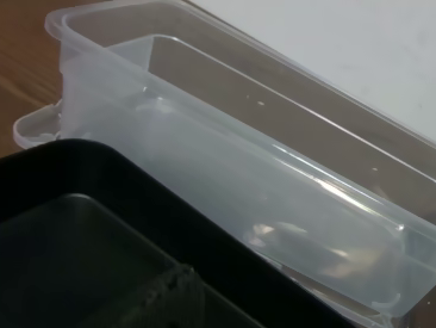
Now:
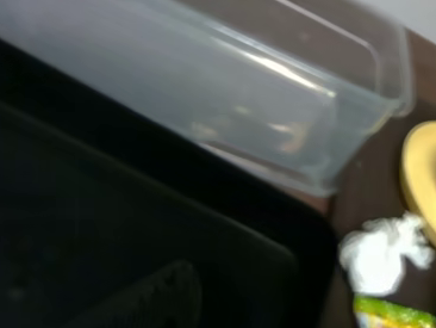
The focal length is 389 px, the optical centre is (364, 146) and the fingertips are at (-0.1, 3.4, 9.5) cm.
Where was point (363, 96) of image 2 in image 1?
out of view
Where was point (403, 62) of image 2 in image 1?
out of view
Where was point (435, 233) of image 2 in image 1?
out of view
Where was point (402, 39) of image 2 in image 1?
out of view
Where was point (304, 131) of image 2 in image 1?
[372, 263]
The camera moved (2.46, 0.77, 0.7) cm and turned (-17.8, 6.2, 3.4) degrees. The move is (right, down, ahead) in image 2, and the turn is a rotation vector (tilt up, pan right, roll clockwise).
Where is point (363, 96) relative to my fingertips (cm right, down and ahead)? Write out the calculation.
Same point in image 1: out of view, so can't triangulate
Depth by eye ≈ 24.7 cm
Right of the camera = (x − centre x) × depth ÷ focal length = (363 − 364) × 24.7 ÷ 389 = -0.1 cm
Down from the camera = (y − centre y) × depth ÷ focal length = (96 − 146) × 24.7 ÷ 389 = -3.2 cm
Offset = (right, down, depth) − fingertips = (-0.1, -3.2, 24.7) − (-0.1, 3.4, 9.5) = (0.0, -6.6, 15.2) cm
Between the fingers? no
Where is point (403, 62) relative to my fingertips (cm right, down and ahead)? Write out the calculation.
Same point in image 1: out of view, so can't triangulate
Depth by eye ≈ 29.6 cm
Right of the camera = (x − centre x) × depth ÷ focal length = (403 − 364) × 29.6 ÷ 389 = 3.0 cm
Down from the camera = (y − centre y) × depth ÷ focal length = (62 − 146) × 29.6 ÷ 389 = -6.4 cm
Offset = (right, down, depth) − fingertips = (3.0, -6.4, 29.6) − (-0.1, 3.4, 9.5) = (3.1, -9.8, 20.1) cm
Between the fingers? no
